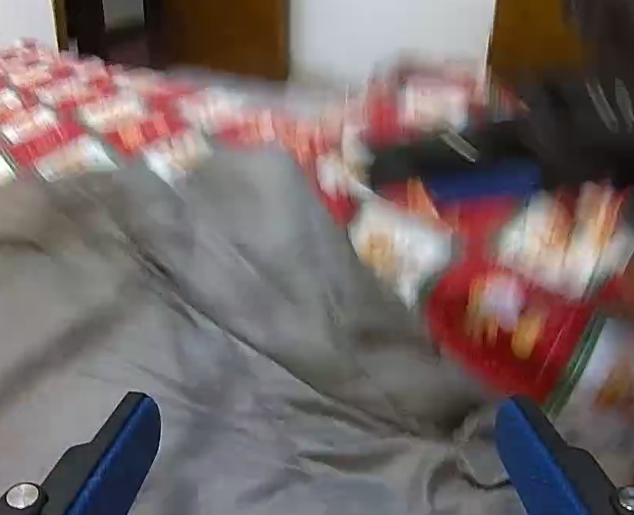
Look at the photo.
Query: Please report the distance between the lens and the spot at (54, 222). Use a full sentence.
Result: Measured from the camera, the spot at (54, 222) is 34 centimetres away.
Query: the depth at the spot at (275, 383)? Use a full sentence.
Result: Looking through the camera, the spot at (275, 383) is about 24 centimetres away.
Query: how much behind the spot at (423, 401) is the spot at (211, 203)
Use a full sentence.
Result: The additional distance from the camera to the spot at (211, 203), beyond the spot at (423, 401), is 11 centimetres.
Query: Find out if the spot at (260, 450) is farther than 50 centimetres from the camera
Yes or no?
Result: No
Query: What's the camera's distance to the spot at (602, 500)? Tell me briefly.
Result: The spot at (602, 500) sits 7 centimetres from the camera.
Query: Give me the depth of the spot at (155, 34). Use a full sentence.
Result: In camera coordinates, the spot at (155, 34) has a depth of 338 centimetres.
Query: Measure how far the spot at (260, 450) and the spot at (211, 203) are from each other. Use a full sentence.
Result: The vector from the spot at (260, 450) to the spot at (211, 203) has a length of 19 centimetres.
